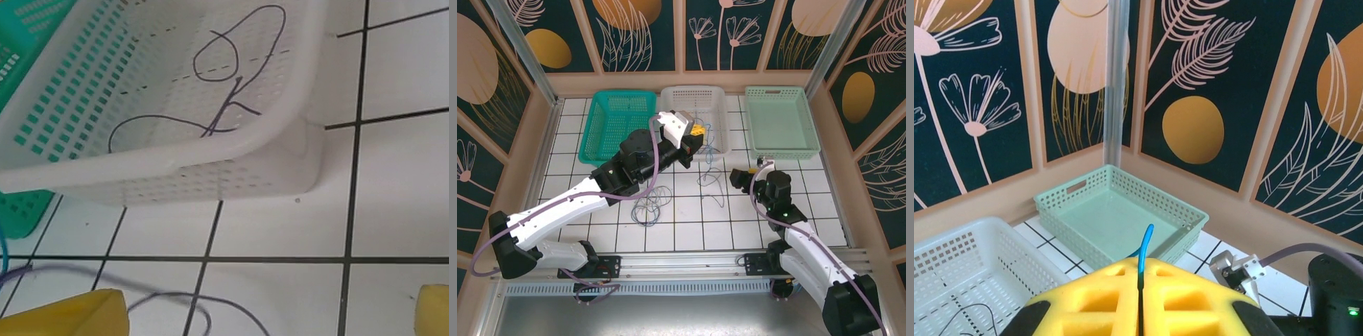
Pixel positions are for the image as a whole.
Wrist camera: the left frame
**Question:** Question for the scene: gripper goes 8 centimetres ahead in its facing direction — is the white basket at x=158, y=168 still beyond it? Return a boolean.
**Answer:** true

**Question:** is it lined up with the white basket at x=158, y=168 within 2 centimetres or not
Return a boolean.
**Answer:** false

